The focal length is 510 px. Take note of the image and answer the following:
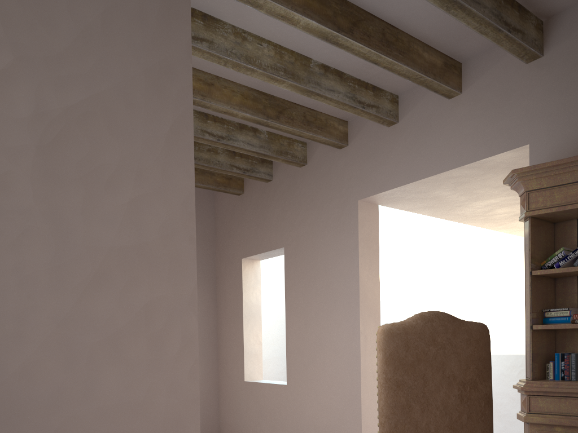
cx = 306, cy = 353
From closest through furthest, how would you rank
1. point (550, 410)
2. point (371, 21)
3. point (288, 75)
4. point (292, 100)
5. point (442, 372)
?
point (442, 372)
point (550, 410)
point (371, 21)
point (288, 75)
point (292, 100)

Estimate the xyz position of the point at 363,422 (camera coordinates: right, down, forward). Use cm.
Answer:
(46, 56, 413)

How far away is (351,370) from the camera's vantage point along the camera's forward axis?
4.19m

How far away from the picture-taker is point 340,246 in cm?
426

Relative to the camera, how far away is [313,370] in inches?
180

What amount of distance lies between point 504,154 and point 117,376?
308 cm

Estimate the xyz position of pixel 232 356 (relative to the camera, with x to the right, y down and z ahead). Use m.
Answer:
(-0.82, 0.04, 5.69)

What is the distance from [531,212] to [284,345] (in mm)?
6871

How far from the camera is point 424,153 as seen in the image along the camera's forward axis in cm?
356

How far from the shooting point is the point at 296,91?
10.6ft

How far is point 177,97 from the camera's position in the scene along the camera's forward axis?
796 millimetres

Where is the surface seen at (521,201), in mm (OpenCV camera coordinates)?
(1139, -802, 2705)

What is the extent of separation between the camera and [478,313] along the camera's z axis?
6.56 metres

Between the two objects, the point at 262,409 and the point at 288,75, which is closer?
the point at 288,75

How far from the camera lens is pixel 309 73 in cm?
321

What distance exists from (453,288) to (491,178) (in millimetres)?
3347

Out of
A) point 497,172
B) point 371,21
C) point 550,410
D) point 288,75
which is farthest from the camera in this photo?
point 497,172

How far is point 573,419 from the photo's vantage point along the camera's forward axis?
253 cm

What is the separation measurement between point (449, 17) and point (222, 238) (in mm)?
3485

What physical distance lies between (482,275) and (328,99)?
3.84 m

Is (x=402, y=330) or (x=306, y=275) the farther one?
(x=306, y=275)

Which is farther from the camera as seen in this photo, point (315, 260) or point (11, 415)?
point (315, 260)

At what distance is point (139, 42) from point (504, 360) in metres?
6.19
